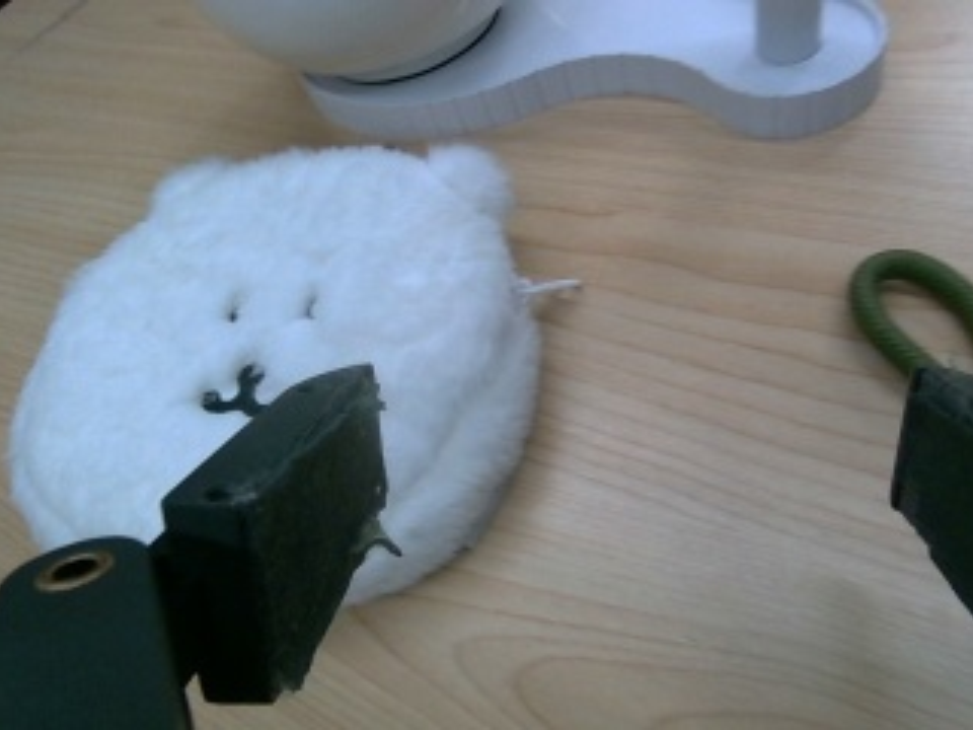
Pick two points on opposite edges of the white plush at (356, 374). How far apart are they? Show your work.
Physical span ≈ 12.6 cm
Opposite edges: (31, 374), (536, 374)
Span in pixels = 536 - 31 = 505 px
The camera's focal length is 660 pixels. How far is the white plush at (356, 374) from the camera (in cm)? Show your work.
Depth = focal length × physical span / span in pixels = 660 × 12.6 / 505 = 16.5 cm
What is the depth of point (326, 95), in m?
0.254
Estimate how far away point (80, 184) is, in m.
0.285
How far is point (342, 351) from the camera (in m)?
0.155
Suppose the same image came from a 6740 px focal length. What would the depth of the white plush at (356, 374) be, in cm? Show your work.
Depth = focal length × physical span / span in pixels = 6740 × 12.6 / 505 = 168.2 cm
